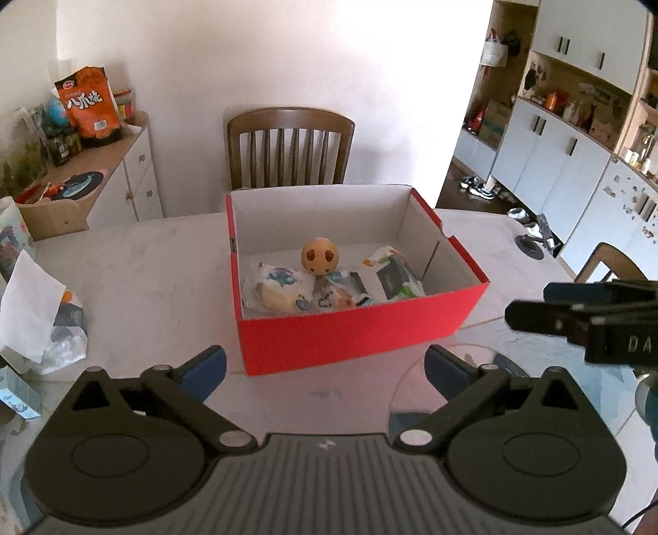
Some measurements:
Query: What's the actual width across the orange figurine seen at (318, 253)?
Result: approximately 45 millimetres
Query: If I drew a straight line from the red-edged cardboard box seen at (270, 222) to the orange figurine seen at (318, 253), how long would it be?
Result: approximately 108 millimetres
